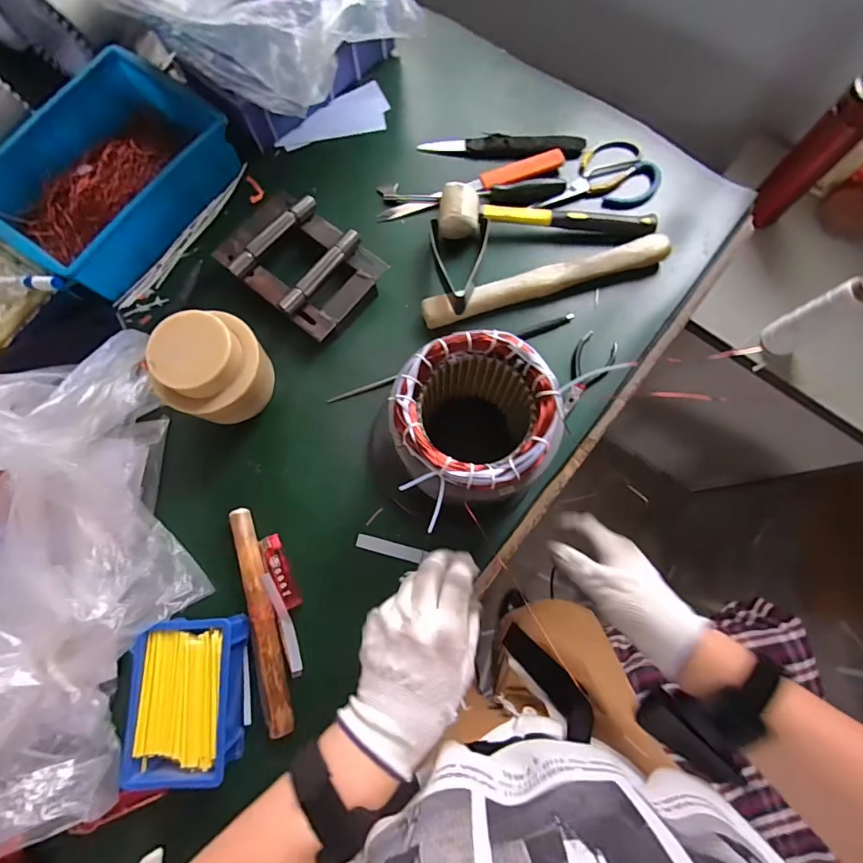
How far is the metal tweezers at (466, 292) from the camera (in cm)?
57.3
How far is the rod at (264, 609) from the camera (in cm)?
48.8
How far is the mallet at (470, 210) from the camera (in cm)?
59.3
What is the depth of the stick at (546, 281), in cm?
57.5
